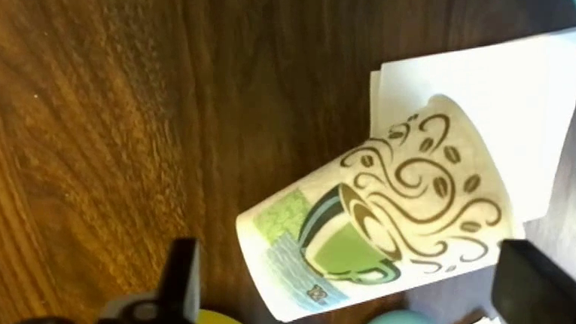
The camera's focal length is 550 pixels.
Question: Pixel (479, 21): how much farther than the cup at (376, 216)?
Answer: The range offset of pixel (479, 21) beyond the cup at (376, 216) is 7.5 centimeters.

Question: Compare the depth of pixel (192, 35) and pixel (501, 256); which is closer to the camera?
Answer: Pixel (192, 35) and pixel (501, 256) differ in depth, and the closer of them is pixel (501, 256).

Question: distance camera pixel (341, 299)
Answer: The camera is separated from pixel (341, 299) by 23.0 centimeters.

